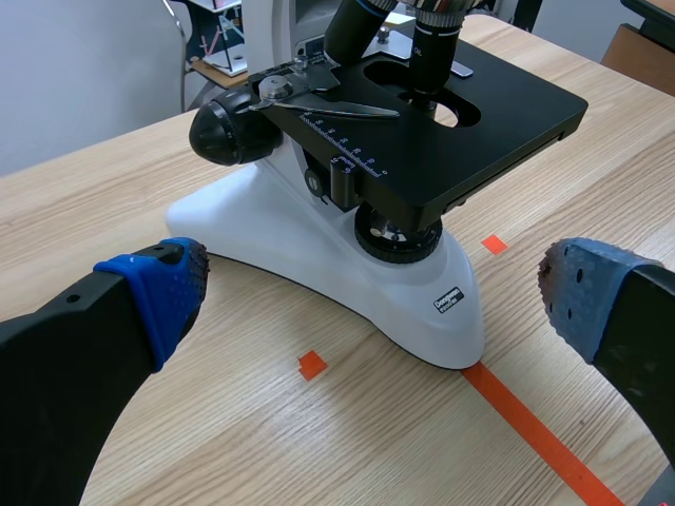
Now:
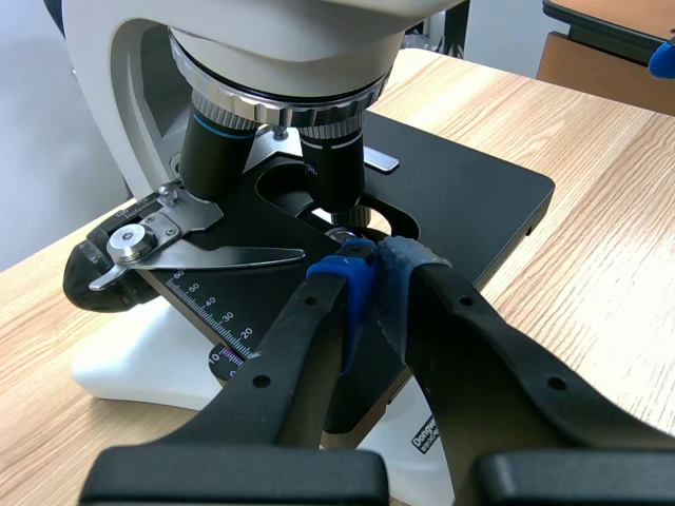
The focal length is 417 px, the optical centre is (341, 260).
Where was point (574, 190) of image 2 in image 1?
[607, 162]
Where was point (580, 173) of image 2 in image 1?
[616, 150]
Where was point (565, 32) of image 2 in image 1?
[638, 26]
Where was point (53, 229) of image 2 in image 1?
[110, 135]
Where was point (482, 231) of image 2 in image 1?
[527, 123]
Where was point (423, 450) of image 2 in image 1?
[441, 311]
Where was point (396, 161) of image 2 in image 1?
[470, 71]
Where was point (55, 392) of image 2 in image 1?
[143, 238]
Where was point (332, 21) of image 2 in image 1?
out of view
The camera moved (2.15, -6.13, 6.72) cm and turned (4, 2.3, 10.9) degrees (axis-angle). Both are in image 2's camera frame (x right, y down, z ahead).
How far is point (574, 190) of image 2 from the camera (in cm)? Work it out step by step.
Match in image 1: (607, 162)
Lens distortion: small
Without the rotation = (607, 162) rotated by (-4, -2.3, -10.9) degrees = (560, 149)
Disparity in y = 149 - 190 = -41 px
Pixels from centre = 149 - 260 = -111 px
Depth = (focal length * move down - pixels from centre * move ahead) / disparity = (417 * (-6.13) - (-111) * 6.72) / (-41) = (-2556.21 - (-745.92)) / (-41) = -1810.29 / (-41) = 44.2 cm
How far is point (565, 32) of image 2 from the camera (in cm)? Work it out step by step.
Match in image 1: (638, 26)
Lens distortion: small
Without the rotation = (638, 26) rotated by (-4, -2.3, -10.9) degrees = (559, 21)
Disparity in y = 21 - 32 = -11 px
Pixels from centre = 21 - 260 = -239 px
Depth = (focal length * move down - pixels from centre * move ahead) / disparity = (417 * (-6.13) - (-239) * 6.72) / (-11) = (-2556.21 - (-1606.08)) / (-11) = -950.13 / (-11) = 86.4 cm
